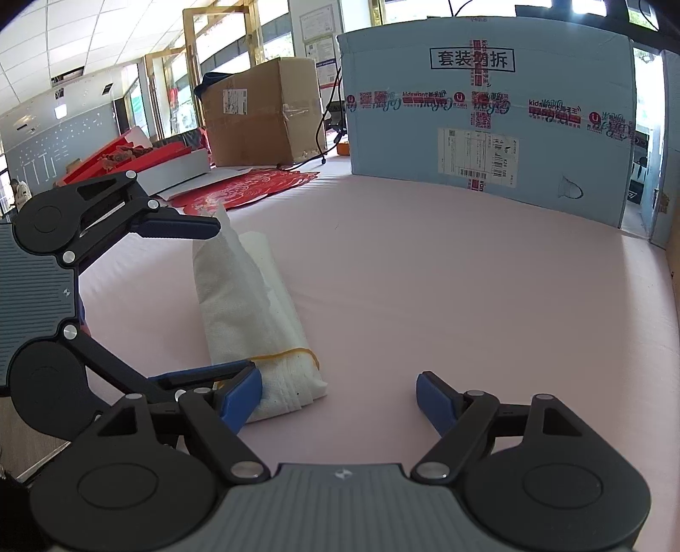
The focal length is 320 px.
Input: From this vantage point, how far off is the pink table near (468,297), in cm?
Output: 22.9 centimetres
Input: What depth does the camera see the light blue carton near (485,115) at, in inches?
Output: 14.3 inches
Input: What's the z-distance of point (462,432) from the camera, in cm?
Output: 7.1 centimetres
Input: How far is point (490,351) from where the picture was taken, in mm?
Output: 182 millimetres
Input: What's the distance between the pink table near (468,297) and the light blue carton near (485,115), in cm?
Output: 31.6 centimetres
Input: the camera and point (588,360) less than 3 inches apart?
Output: nope
